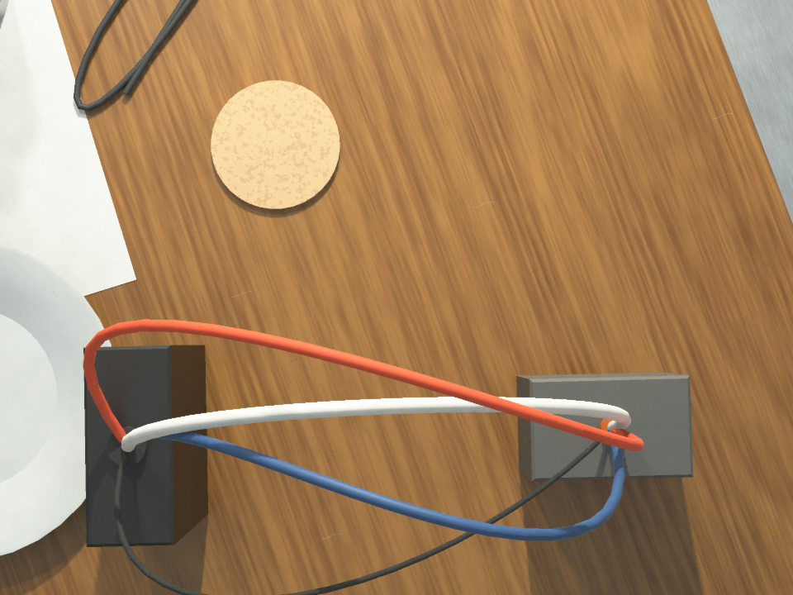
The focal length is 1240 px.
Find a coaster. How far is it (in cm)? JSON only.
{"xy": [275, 145], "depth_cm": 89.6}
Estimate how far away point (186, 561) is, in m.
0.889
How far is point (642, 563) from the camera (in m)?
0.889
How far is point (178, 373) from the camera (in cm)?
78.2
